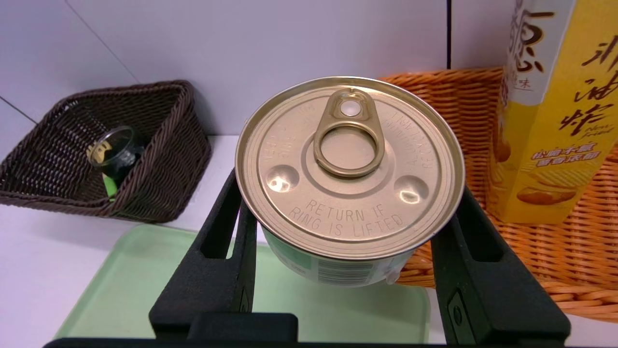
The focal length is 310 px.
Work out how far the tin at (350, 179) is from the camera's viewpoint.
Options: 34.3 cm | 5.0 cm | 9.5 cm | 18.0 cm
9.5 cm
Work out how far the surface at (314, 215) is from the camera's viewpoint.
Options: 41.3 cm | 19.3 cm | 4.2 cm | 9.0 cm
9.0 cm
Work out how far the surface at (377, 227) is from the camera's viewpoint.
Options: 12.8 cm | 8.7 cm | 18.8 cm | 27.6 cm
8.7 cm
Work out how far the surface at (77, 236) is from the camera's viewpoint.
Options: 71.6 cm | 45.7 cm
45.7 cm
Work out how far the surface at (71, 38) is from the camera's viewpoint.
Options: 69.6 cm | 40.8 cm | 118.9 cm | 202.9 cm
40.8 cm
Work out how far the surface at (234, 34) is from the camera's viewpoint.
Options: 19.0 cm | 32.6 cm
32.6 cm
